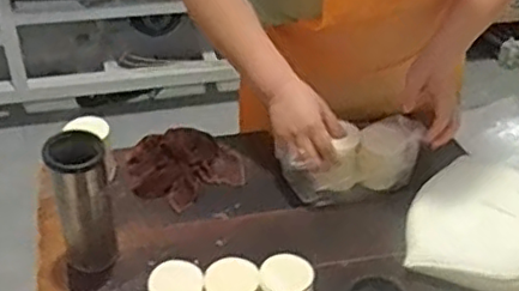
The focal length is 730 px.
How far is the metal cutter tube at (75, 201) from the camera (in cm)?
94.7
